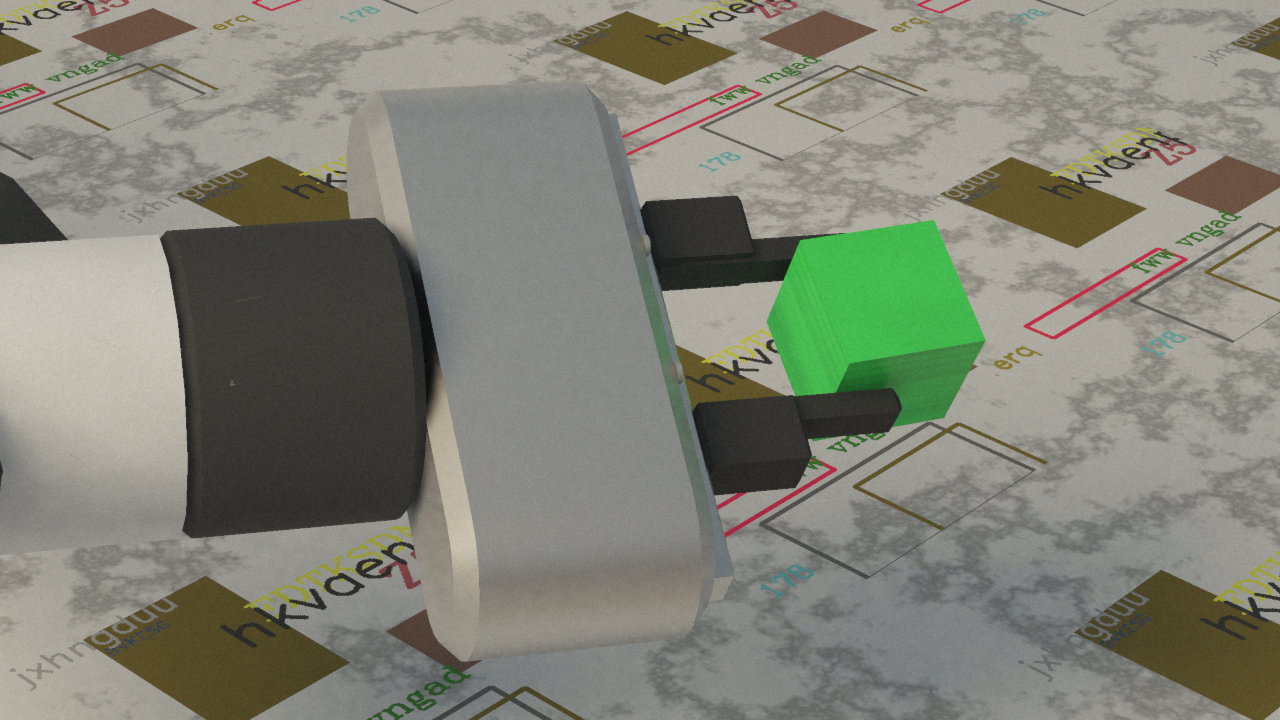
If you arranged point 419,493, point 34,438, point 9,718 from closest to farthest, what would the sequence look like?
point 34,438 → point 419,493 → point 9,718

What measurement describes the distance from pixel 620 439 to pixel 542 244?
52 mm

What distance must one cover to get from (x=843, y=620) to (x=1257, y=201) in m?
0.321

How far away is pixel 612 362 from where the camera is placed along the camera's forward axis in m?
0.623

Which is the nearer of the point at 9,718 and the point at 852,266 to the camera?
the point at 852,266

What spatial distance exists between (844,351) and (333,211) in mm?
422

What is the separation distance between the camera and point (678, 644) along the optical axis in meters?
0.806

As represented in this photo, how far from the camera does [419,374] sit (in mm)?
607

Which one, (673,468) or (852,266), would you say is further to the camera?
(852,266)

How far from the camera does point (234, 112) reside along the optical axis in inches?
43.42

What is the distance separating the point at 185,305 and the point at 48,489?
47 mm

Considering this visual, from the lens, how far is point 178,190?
104.4 cm

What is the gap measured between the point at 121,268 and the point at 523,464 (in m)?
0.093

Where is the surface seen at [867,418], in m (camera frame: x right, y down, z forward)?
(0.051, 0.013, 0.652)

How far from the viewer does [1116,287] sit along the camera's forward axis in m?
0.996

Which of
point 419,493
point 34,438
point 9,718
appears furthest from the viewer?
point 9,718

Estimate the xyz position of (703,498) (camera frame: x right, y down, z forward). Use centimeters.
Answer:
(1.3, 2.9, 61.3)

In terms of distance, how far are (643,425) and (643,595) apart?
0.121 ft

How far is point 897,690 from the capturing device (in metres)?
0.789

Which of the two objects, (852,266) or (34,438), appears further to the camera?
(852,266)

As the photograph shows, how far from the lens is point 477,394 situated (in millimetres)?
612

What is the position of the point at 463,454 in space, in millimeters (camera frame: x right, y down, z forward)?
(-37, 20, 603)

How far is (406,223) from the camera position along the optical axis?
0.634 metres
